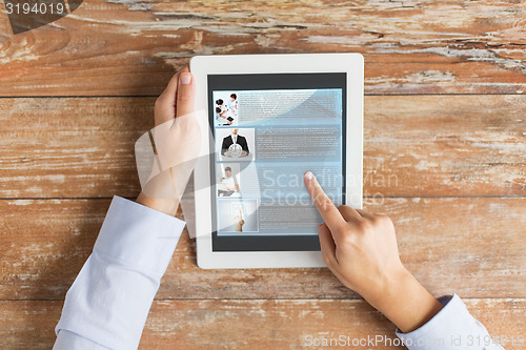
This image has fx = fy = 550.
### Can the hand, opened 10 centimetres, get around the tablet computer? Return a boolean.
False

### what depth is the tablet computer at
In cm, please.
62.2 centimetres.

